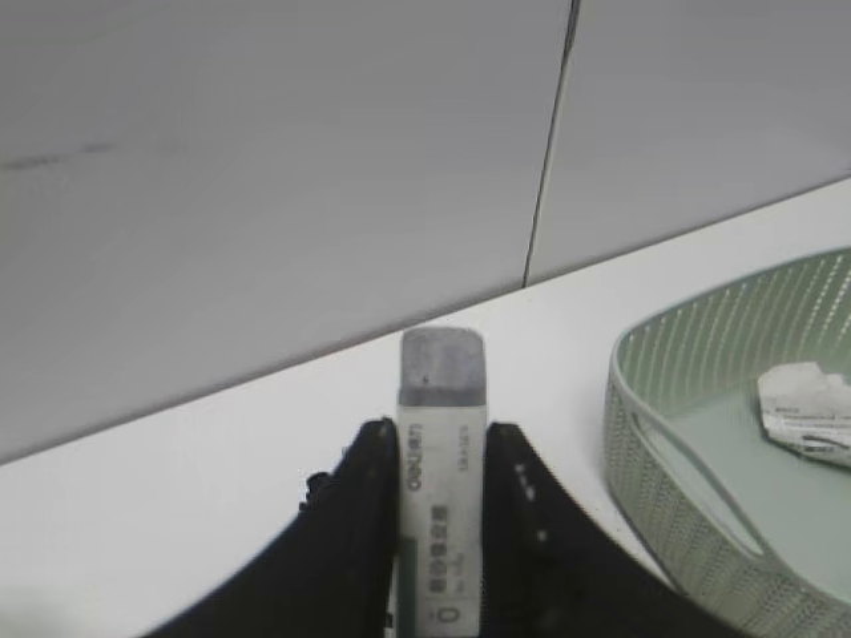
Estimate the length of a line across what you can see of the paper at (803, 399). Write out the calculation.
Real size ≈ 5.0 cm
Edges: (803, 362), (803, 456)
Size in pixels = 456 − 362 = 94 px
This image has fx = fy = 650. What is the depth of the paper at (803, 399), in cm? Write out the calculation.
Depth = focal length × real size / size in pixels = 650 × 5.0 / 94 = 34.6 cm
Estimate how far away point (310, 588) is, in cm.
6.9
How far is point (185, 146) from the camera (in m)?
0.292
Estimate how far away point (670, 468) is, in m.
0.263
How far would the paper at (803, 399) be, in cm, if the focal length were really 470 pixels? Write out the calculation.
Depth = focal length × real size / size in pixels = 470 × 5.0 / 94 = 25.0 cm
